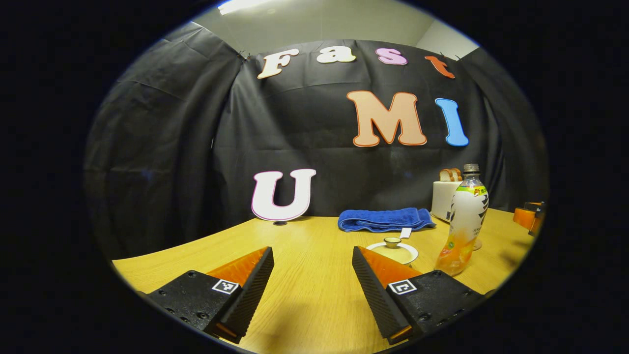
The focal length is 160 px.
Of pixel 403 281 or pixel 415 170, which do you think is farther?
pixel 415 170

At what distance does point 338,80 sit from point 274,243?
2.969 ft

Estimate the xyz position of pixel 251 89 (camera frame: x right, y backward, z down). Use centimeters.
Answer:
(-41.4, -79.0, -64.4)

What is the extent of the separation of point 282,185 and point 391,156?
1.818ft

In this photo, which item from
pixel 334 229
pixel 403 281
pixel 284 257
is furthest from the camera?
pixel 334 229

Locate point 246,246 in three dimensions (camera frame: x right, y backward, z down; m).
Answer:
(-0.191, -0.360, 0.207)

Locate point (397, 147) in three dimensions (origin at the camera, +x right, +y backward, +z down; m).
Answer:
(0.374, -0.651, -0.167)

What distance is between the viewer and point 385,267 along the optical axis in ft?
0.317

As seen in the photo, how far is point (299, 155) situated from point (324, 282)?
66.4 centimetres

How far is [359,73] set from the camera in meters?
0.673

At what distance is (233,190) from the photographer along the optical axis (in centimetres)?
73.9

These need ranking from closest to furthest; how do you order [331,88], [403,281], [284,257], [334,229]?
[403,281], [284,257], [334,229], [331,88]

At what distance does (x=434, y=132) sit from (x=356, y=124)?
1.361 ft

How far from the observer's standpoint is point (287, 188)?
775 mm

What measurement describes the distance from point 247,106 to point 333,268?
975 millimetres

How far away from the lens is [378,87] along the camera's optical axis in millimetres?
654

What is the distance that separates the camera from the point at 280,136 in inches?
31.00

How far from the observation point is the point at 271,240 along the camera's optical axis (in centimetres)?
41.9

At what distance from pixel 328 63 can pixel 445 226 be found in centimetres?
111.4

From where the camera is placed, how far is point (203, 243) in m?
0.326

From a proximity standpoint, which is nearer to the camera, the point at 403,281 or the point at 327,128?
the point at 403,281

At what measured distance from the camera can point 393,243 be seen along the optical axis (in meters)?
0.240

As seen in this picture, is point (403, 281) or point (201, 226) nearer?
point (403, 281)
